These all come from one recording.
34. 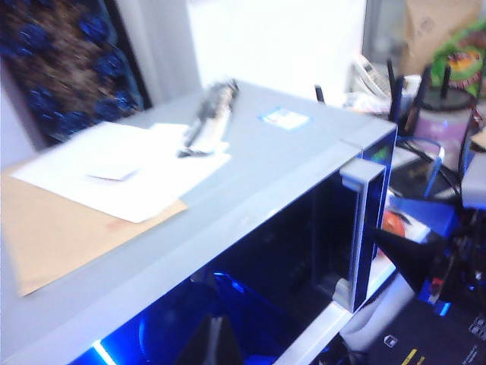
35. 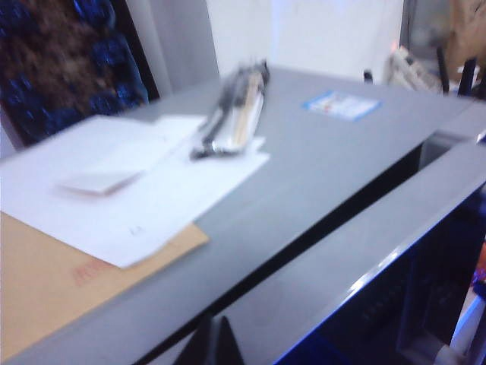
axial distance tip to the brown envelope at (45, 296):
5.8 centimetres.
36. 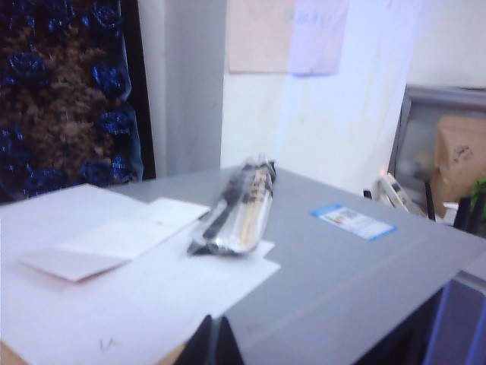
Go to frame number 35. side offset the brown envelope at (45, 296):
9.3 centimetres to the left.
